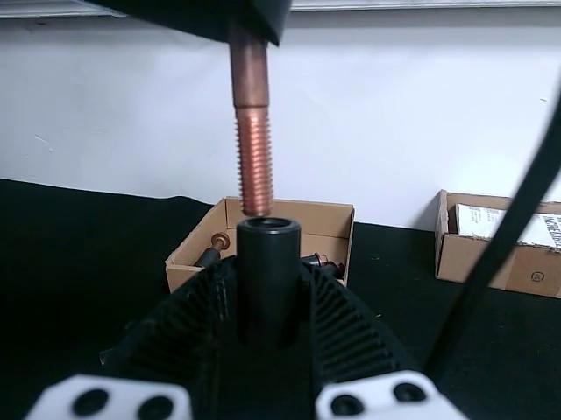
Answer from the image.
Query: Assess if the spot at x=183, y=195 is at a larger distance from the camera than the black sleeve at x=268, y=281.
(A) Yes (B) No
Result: A
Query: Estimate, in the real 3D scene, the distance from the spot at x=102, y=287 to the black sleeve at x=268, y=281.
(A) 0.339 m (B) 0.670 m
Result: A
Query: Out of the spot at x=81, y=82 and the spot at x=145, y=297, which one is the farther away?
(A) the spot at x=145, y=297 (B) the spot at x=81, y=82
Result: B
